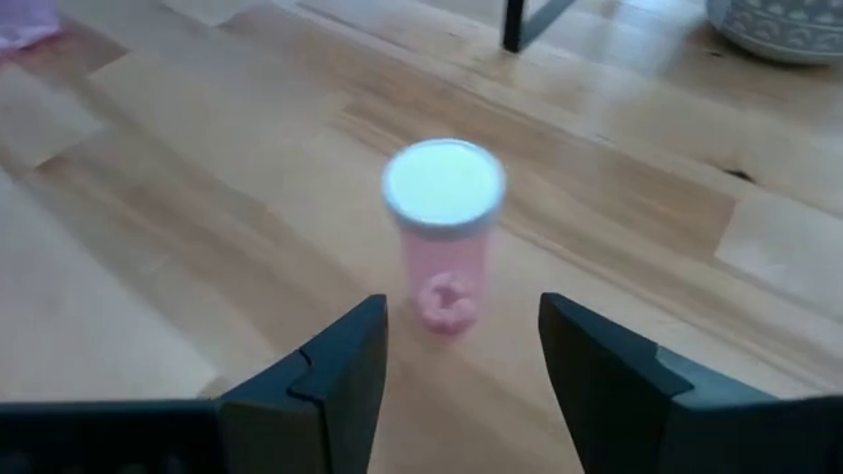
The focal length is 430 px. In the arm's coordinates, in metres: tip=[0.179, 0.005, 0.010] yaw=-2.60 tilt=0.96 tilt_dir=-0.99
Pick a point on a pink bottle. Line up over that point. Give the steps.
Pink bottle: pixel (443, 175)
Going straight down, the gripper lands at: (467, 355)
Gap right in the picture ≈ -0.006 m
Gap up in the picture ≈ 0.017 m
Picture right, in the arm's axes = (cos(yaw), sin(yaw)) = (cos(-2.60), sin(-2.60)) = (-0.857, -0.516)
Picture up, in the arm's axes = (-sin(yaw), cos(yaw)) = (0.516, -0.857)
Move = gap right * picture right + gap up * picture up = -0.006 * (-0.857, -0.516) + 0.017 * (0.516, -0.857) = (0.014, -0.011) m
Goal = tip + move = (0.179, 0.005) + (0.014, -0.011) = (0.193, -0.006) m
Length of the move = sqrt(0.014^2 + (-0.011)^2) = 0.018 m
Lined up before the move (within 0.02 m)? 0.018 < 0.02, so yes
